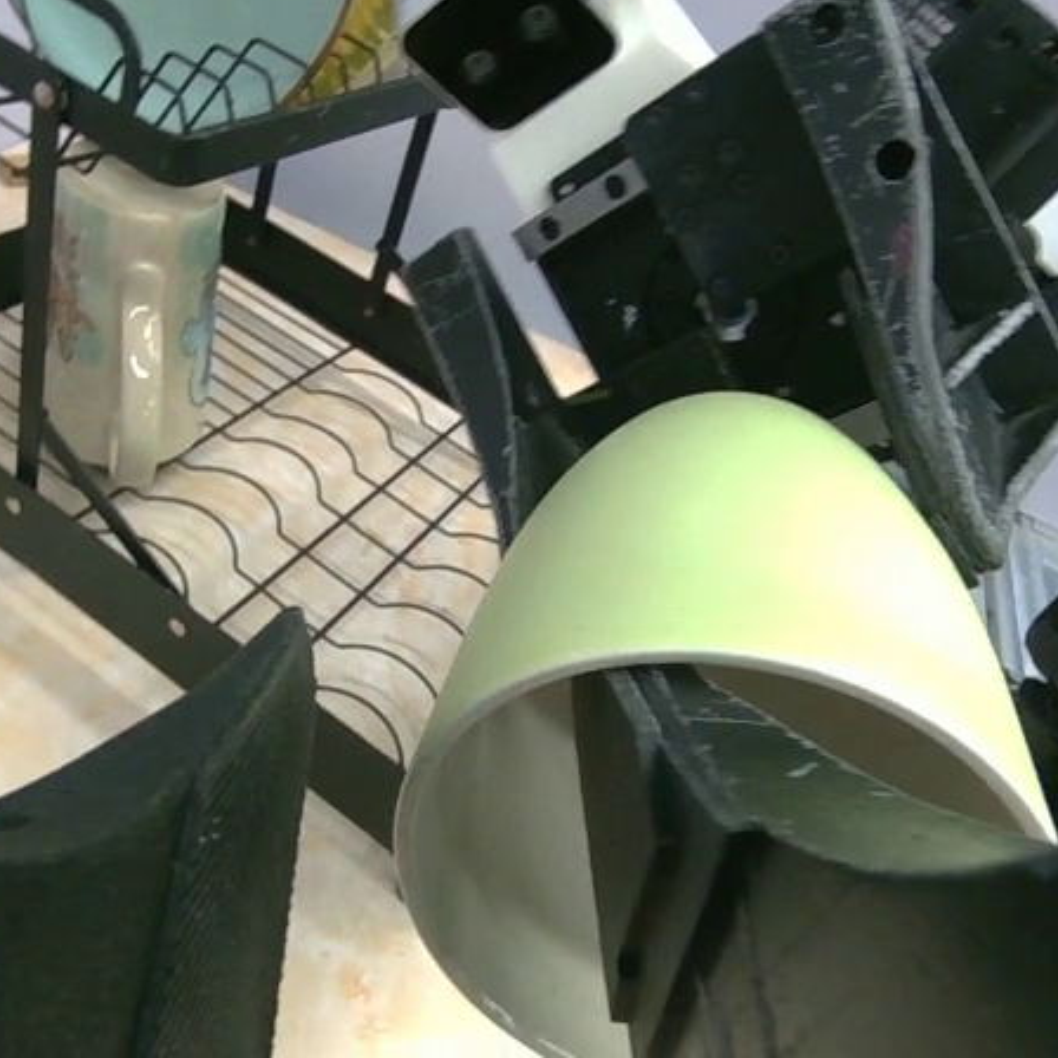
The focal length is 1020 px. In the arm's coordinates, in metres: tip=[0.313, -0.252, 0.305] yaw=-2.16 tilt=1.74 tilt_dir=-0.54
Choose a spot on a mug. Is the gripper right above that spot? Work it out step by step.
Mug: pixel (135, 230)
Spot straight below the gripper: below the picture
Offset right in the picture ~ -0.115 m
Offset up in the picture ~ 0.312 m
Picture right, in the arm's axes = (cos(yaw), sin(yaw)) = (cos(-2.16), sin(-2.16)) = (-0.556, -0.831)
Picture up, in the arm's axes = (-sin(yaw), cos(yaw)) = (0.831, -0.556)
Move = offset right * picture right + offset up * picture up = -0.115 * (-0.556, -0.831) + 0.312 * (0.831, -0.556) = (0.323, -0.078) m
Goal = tip + move = (0.313, -0.252) + (0.323, -0.078) = (0.636, -0.330) m
Length of the move = sqrt(0.323**2 + (-0.078)**2) = 0.332 m
Lined up (within 0.02 m)? 0.332 >= 0.02, so no
